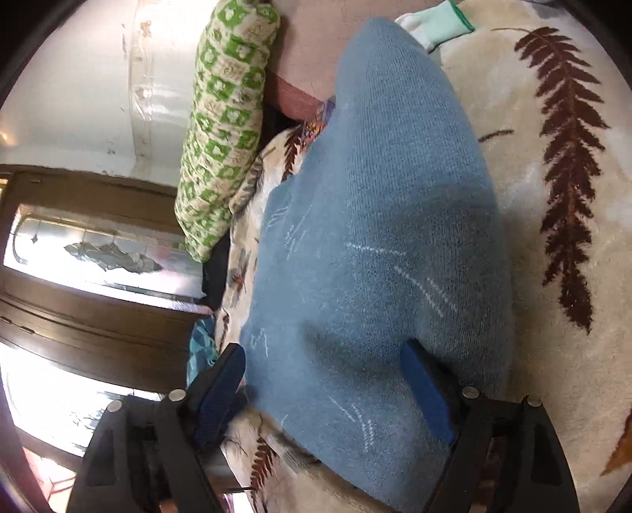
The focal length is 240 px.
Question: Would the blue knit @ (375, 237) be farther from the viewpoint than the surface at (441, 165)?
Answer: Yep.

